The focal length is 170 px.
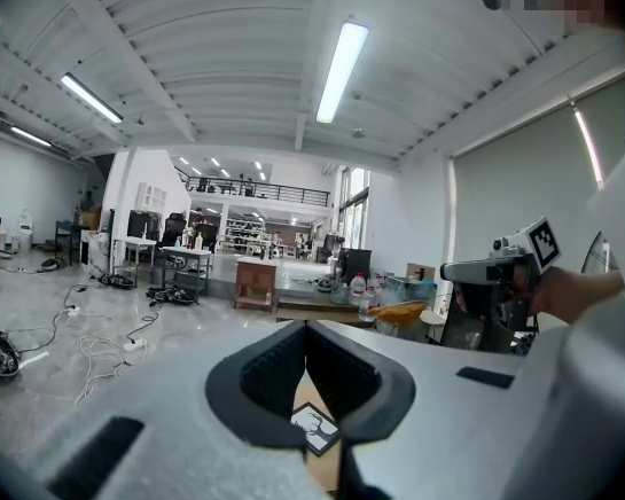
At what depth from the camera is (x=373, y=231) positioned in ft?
12.984

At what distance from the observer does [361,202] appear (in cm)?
530.6

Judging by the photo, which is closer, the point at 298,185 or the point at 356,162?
the point at 356,162

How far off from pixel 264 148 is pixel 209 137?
1064 millimetres

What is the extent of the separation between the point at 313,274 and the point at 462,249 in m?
3.454

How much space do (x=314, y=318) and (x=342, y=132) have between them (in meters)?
2.796

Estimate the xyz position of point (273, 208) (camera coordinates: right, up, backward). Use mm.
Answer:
(-1434, 1539, -6109)

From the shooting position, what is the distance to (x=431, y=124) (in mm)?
1719

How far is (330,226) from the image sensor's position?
6370 mm

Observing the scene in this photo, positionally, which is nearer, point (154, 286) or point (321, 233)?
point (154, 286)

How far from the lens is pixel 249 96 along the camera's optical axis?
1584 millimetres

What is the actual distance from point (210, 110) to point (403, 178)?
11.096ft

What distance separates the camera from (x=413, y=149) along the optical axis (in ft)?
7.754

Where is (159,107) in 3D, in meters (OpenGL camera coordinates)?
(-1.993, 1.845, -1.315)

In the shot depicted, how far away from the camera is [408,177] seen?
105.12 inches

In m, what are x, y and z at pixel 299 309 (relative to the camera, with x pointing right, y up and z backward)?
(-0.186, -0.906, -2.580)

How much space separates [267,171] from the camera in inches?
237.94

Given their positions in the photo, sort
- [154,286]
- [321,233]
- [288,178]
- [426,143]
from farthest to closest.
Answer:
[321,233] > [288,178] > [154,286] > [426,143]

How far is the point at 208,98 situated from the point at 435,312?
4063mm

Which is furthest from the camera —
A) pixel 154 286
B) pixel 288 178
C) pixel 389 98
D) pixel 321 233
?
pixel 321 233

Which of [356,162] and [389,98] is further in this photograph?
[356,162]

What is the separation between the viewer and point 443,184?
75.84 inches

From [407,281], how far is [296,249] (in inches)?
203.92
